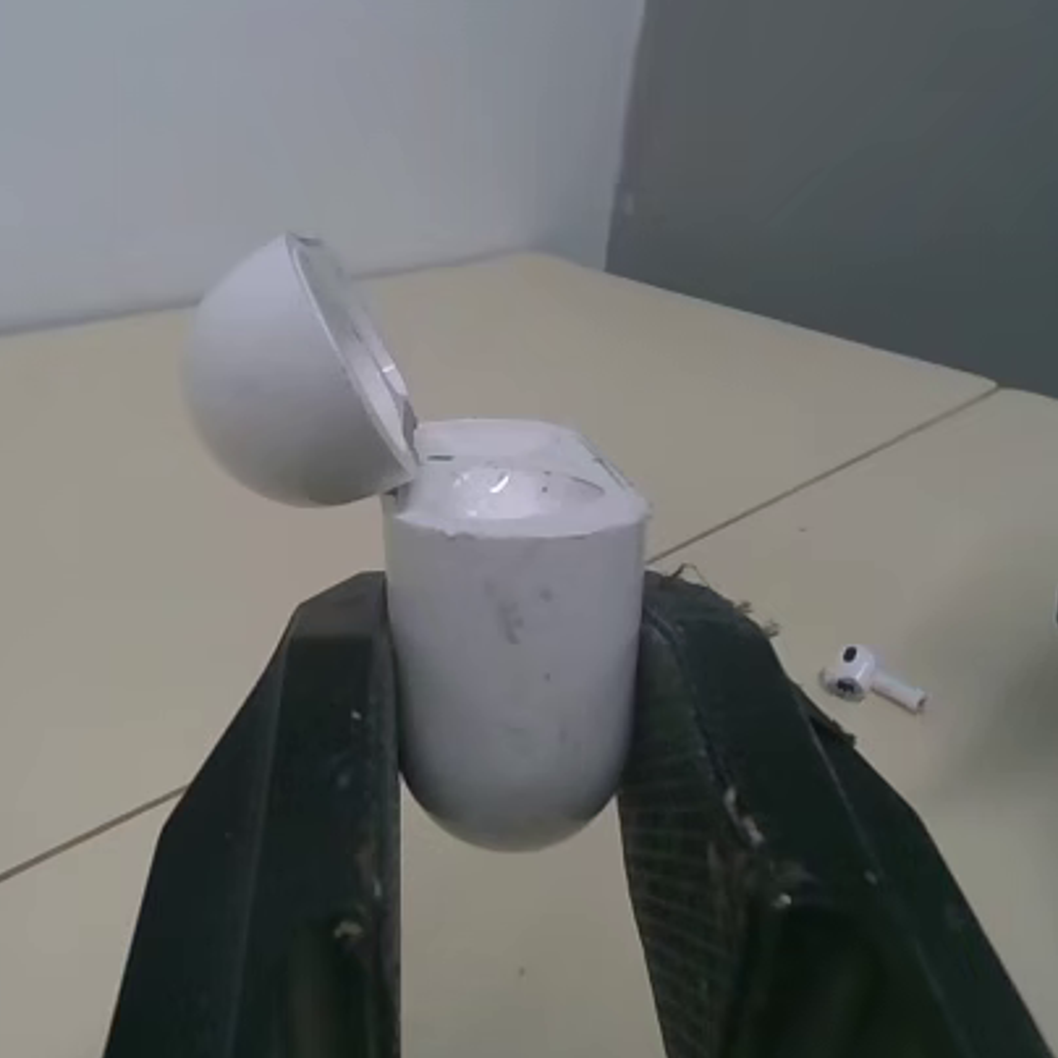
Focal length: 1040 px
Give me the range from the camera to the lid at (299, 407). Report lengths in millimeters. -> 74 millimeters
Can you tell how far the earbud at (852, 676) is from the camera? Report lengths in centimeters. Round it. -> 32 centimeters
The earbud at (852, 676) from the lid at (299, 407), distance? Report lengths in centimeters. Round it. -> 29 centimeters
